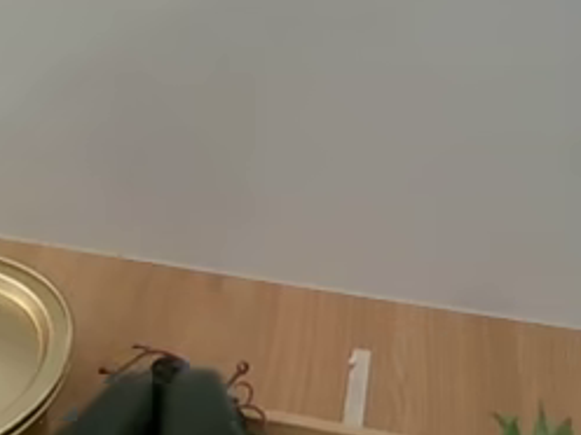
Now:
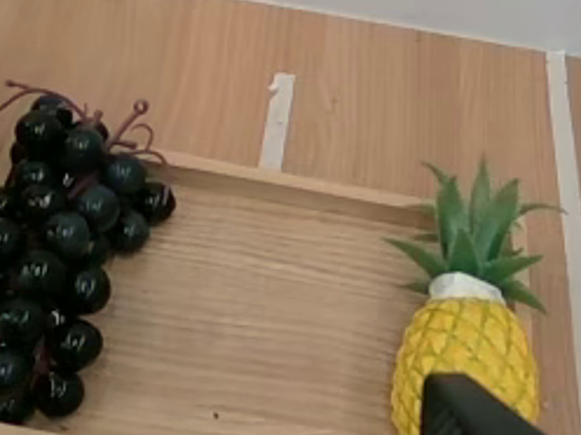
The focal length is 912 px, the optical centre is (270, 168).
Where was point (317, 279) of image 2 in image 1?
out of view
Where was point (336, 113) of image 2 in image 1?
[408, 383]
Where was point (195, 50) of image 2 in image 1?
[283, 331]
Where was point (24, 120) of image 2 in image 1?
[146, 375]
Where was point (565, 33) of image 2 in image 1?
out of view
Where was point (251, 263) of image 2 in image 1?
out of view
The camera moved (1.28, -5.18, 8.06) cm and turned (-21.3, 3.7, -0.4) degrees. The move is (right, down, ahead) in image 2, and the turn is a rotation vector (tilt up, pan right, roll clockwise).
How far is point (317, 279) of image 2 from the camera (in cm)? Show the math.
Match in image 1: out of view, so can't triangulate
Depth ≈ 43.5 cm
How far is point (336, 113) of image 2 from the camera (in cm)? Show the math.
Match in image 1: (408, 383)
Lens distortion: small
Corrected for the turn = (408, 383) rotated by (21.3, -3.7, 0.4) degrees = (345, 40)
Disparity in y = 40 − 113 = -73 px
Pixels from centre = 40 − 168 = -128 px
Depth = (focal length × move down − pixels from centre × move ahead) / disparity = (912 × (-5.18) − (-128) × 8.06) / (-73) = (-4724.16 − (-1031.68)) / (-73) = -3692.48 / (-73) = 50.6 cm
